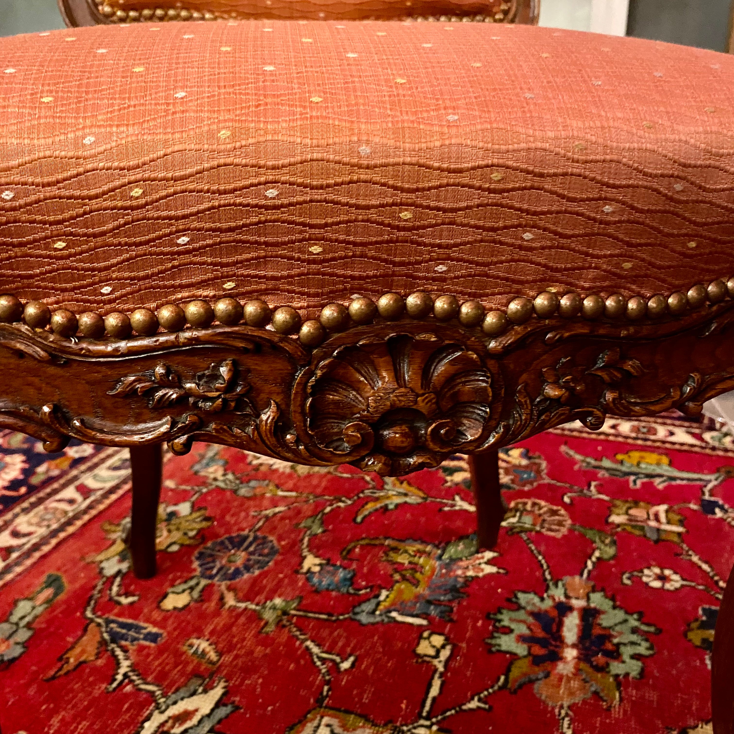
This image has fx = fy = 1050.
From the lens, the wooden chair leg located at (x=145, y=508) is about 1.09m away.
